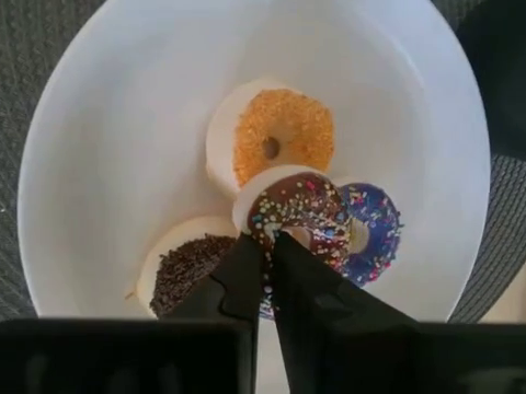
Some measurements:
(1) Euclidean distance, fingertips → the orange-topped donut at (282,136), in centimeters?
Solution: About 4.5 centimeters.
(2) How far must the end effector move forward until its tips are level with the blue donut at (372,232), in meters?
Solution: 0.039 meters.
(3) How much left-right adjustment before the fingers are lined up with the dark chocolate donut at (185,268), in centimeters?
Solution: Estimate: 2.5 centimeters left.
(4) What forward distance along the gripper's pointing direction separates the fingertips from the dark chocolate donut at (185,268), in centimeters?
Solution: About 1.1 centimeters along the axis.
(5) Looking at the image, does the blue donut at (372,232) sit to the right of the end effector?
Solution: yes
